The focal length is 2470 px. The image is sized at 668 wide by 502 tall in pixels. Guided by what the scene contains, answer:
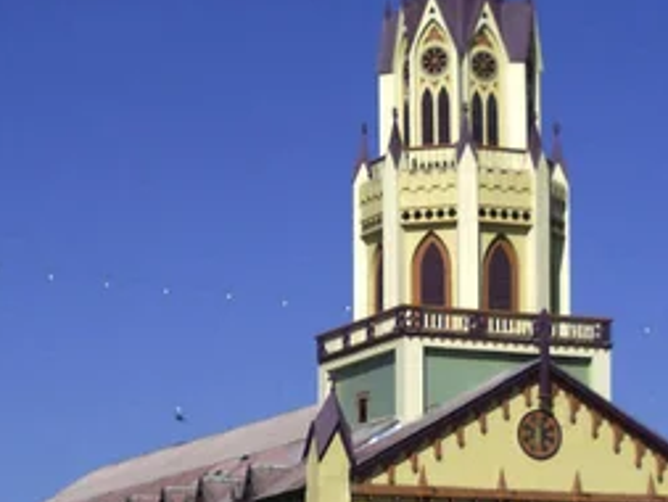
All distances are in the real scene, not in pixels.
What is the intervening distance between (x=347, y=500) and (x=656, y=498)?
757cm

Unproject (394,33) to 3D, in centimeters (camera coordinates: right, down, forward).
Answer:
(152, -543, 6164)

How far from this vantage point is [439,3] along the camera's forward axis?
200 ft

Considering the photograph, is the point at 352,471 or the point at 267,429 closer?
the point at 352,471

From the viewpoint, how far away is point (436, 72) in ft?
200

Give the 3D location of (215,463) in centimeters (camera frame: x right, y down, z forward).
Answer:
(-319, 571, 6627)

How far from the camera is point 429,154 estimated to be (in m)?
60.7

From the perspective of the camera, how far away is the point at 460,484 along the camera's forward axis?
2144 inches

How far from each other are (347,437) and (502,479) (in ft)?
13.2

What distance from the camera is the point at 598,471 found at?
55805 mm

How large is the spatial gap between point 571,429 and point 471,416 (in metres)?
2.54

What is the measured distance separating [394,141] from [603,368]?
762cm

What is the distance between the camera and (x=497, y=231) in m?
60.3

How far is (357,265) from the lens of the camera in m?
62.0

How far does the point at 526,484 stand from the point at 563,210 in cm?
887

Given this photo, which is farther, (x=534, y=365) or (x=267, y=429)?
(x=267, y=429)

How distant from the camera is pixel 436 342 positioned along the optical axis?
191 ft

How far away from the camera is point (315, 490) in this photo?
174ft

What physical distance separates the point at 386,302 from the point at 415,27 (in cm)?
685

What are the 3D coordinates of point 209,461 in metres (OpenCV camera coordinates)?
(-3.44, 5.83, 68.46)
